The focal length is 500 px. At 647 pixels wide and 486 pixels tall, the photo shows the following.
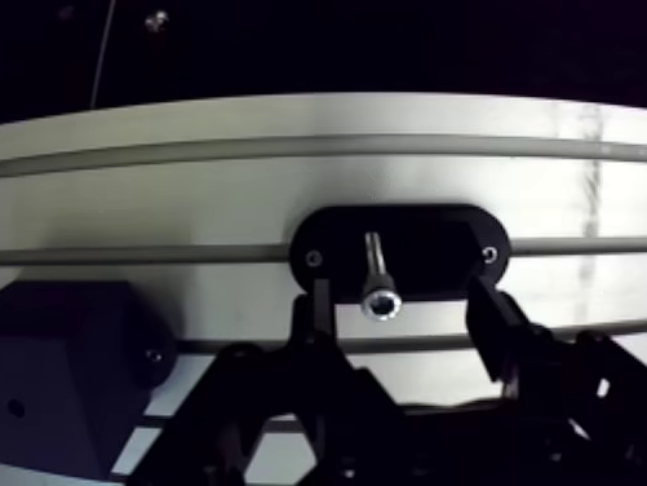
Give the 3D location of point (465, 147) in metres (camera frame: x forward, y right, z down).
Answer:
(0.227, 0.068, -0.045)

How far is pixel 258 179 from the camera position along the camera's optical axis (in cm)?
22.6

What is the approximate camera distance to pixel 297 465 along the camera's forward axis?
0.880 feet

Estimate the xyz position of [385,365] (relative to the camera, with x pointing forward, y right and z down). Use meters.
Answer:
(0.250, 0.032, 0.063)

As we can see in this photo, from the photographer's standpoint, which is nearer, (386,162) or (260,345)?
(386,162)

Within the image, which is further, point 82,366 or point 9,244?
point 9,244

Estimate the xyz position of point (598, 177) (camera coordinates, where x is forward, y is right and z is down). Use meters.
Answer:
(0.224, 0.141, -0.034)

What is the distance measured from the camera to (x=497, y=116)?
8.58 inches

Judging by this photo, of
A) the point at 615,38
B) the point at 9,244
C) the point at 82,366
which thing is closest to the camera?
the point at 82,366

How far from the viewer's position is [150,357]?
237 millimetres

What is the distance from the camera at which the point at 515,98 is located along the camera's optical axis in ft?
0.71

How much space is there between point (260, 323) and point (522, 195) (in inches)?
5.68

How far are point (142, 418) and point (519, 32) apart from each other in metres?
0.27

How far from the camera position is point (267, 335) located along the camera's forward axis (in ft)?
0.81

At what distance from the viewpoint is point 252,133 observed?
0.725ft

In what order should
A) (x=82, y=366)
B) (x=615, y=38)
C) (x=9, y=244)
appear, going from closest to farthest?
(x=82, y=366) < (x=615, y=38) < (x=9, y=244)

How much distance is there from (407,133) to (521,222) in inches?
2.82

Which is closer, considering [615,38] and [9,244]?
[615,38]

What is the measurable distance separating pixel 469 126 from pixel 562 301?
0.11m

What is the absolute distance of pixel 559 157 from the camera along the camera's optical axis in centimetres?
22.3

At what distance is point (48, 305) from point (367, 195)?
0.16m

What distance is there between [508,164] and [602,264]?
3.13 inches

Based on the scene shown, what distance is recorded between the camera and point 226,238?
0.766 ft
